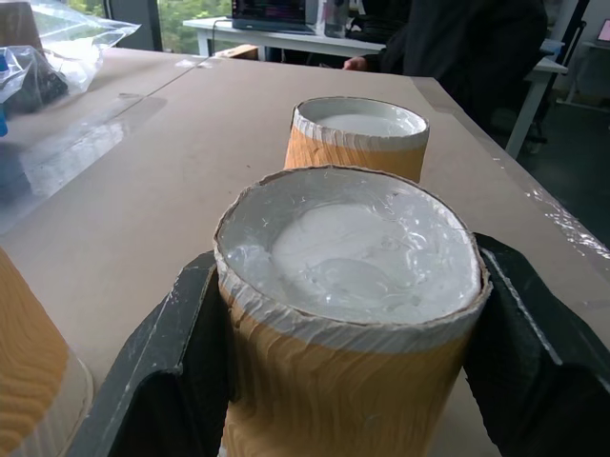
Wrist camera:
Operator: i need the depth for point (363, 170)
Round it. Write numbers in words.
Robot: Ten centimetres
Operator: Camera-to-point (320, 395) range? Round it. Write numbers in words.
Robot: Seven centimetres
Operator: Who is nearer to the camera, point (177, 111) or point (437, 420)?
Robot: Point (437, 420)
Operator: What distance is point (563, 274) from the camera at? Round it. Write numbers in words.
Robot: Twenty centimetres
